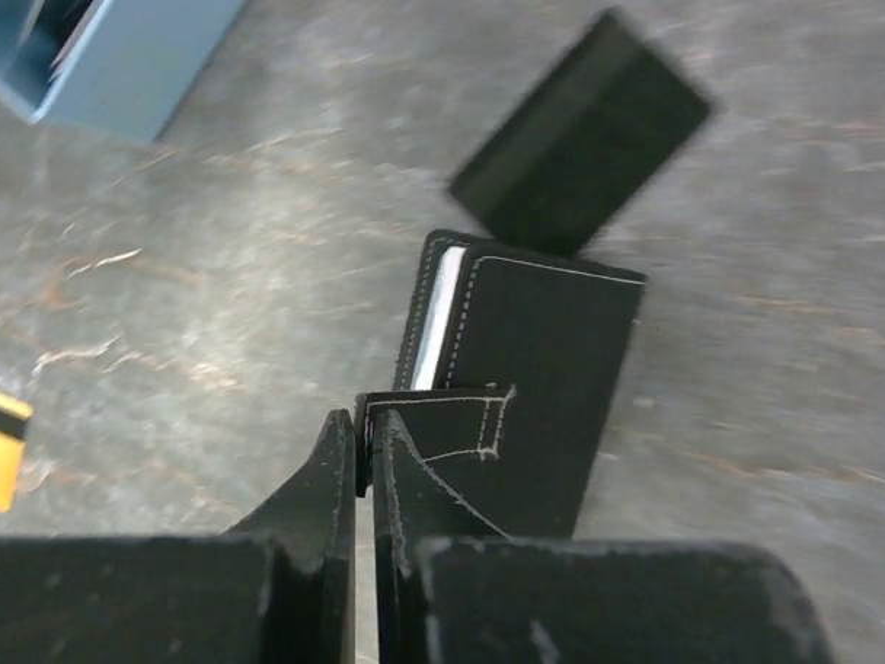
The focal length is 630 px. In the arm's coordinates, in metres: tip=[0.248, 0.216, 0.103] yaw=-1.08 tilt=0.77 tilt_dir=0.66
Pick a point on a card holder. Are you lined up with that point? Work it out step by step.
Card holder: pixel (540, 366)
Spot straight below the gripper: (406, 368)
Error right in the image: about 0.046 m
Error up in the image: about 0.005 m
Image right, in the arm's axes = (cos(yaw), sin(yaw)) = (cos(-1.08), sin(-1.08)) = (0.471, -0.882)
Image up, in the arm's axes = (-sin(yaw), cos(yaw)) = (0.882, 0.471)
Move = error right * image right + error up * image up = 0.046 * (0.471, -0.882) + 0.005 * (0.882, 0.471) = (0.026, -0.038) m
New position = tip + move = (0.248, 0.216) + (0.026, -0.038) = (0.274, 0.178) m
Distance to move = sqrt(0.026^2 + (-0.038)^2) = 0.046 m
Lined up (within 0.02 m)? 0.046 >= 0.02, so no
